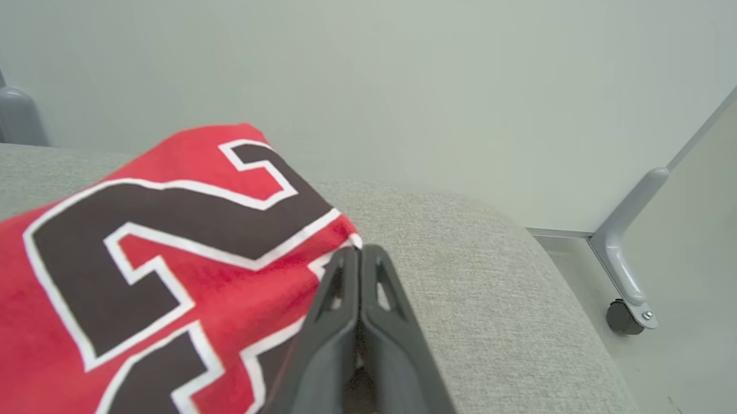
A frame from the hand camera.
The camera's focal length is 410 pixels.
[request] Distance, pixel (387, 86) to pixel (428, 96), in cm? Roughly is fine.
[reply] 6 cm.
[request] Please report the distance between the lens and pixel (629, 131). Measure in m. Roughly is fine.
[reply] 0.66 m.
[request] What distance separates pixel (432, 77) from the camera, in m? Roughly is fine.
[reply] 0.54 m.
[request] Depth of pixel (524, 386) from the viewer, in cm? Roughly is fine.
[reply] 18 cm.
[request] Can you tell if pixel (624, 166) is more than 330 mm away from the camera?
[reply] Yes.
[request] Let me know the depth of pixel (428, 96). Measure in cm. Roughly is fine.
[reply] 56 cm.
